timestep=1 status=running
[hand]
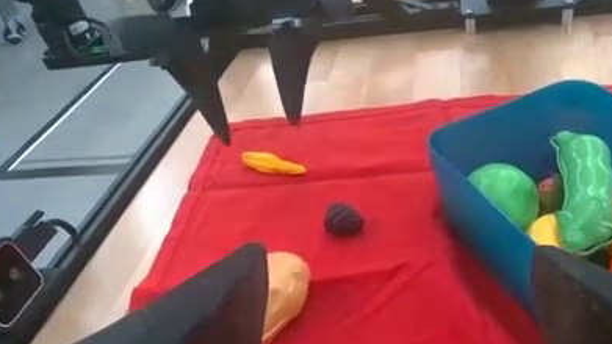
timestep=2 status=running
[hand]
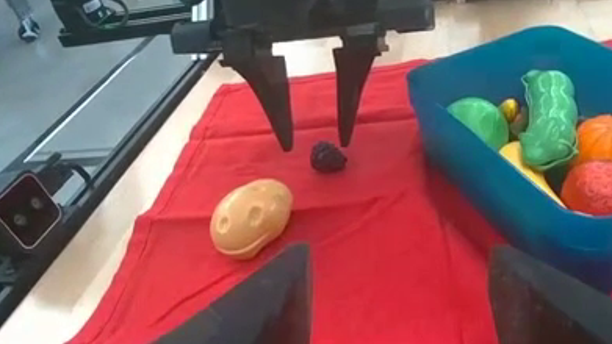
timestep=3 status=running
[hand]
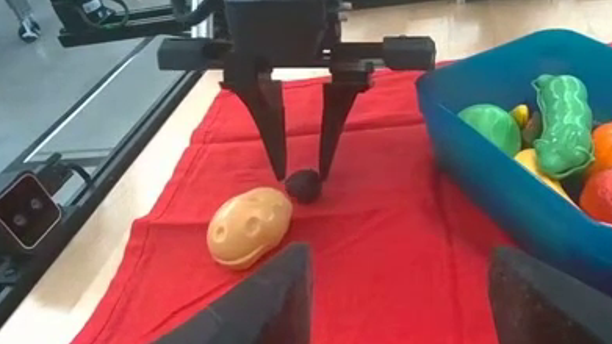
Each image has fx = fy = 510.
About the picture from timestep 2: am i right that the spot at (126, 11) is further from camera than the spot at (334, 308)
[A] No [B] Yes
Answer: B
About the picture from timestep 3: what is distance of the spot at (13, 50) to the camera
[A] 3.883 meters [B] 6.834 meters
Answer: A
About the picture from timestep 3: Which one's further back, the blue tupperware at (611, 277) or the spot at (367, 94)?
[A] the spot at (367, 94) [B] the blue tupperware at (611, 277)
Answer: A
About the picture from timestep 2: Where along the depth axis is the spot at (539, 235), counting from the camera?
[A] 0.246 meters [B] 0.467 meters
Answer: A
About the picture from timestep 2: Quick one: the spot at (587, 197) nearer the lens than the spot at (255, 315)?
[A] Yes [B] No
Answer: B
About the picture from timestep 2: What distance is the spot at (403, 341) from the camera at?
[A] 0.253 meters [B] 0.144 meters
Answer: A
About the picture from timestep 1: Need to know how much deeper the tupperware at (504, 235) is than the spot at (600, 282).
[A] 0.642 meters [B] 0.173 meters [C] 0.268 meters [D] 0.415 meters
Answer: B
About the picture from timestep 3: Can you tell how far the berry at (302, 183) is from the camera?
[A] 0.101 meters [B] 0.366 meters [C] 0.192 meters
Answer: B
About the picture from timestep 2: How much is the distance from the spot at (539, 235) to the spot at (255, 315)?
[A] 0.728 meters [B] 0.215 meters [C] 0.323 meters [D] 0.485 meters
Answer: B
